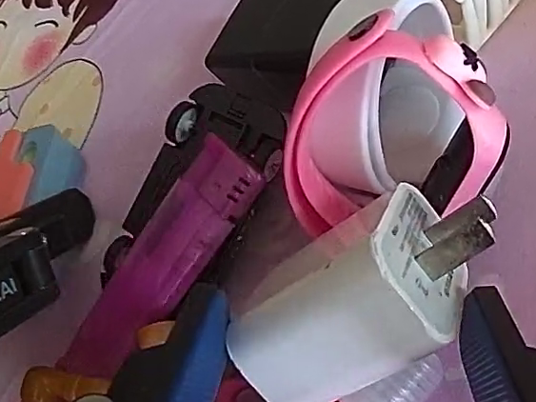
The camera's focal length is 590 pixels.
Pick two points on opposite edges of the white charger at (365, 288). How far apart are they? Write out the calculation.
Physical size ≈ 3.0 cm
Opposite edges: (328, 232), (413, 362)
Size in the image = √((413 − 328)² + (362 − 232)²) = 155 px
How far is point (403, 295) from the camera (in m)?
0.100
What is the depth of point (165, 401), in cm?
8.0
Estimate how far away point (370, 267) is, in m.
0.101
